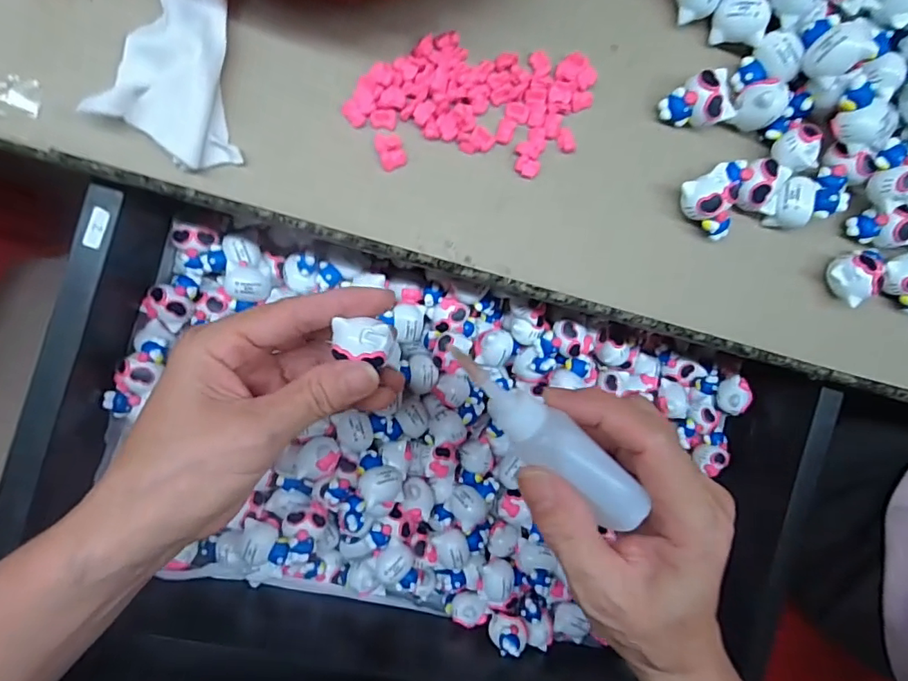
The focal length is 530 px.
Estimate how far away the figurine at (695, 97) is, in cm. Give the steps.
Opposite edges: (656, 108), (734, 109)
Actual span ~ 3.9 cm
Span in pixels = sqrt((734 - 656)**2 + (109 - 108)**2) = 78 px
Depth = focal length * actual span / span in pixels = 530 * 3.9 / 78 = 26.5 cm
